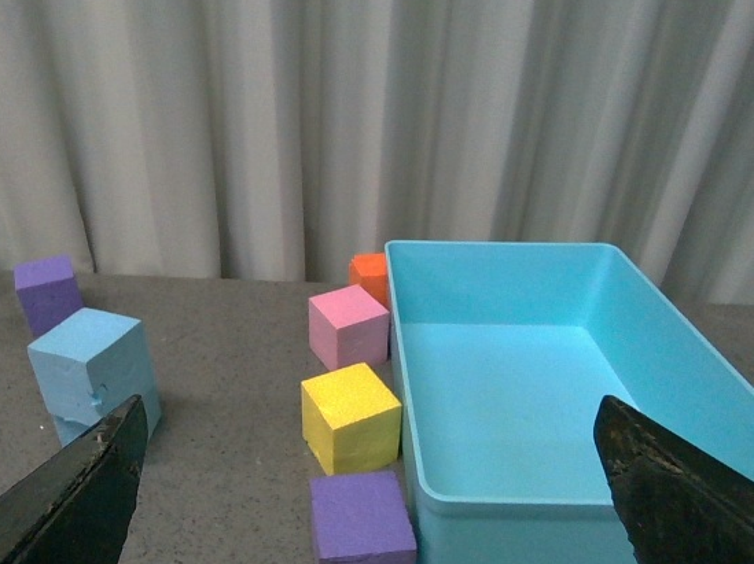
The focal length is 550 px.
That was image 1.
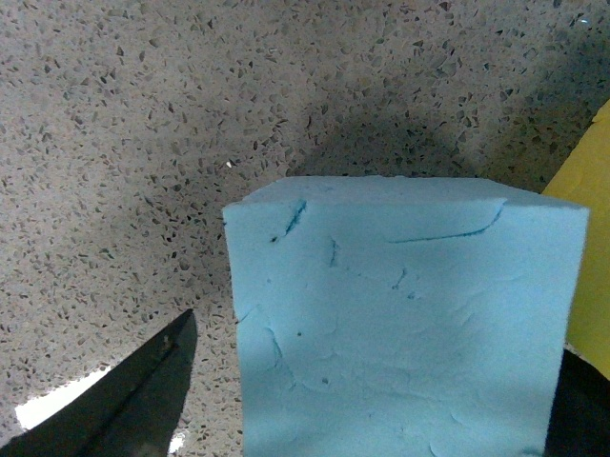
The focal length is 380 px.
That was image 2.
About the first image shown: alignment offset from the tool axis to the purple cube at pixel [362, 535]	right 19 mm; down 218 mm
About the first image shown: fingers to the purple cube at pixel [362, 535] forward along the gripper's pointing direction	129 mm
